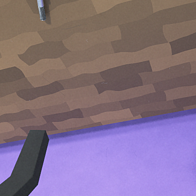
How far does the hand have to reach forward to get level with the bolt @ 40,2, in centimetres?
Something like 29.8 cm.

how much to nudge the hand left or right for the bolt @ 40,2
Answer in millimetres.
Something like 140 mm left.

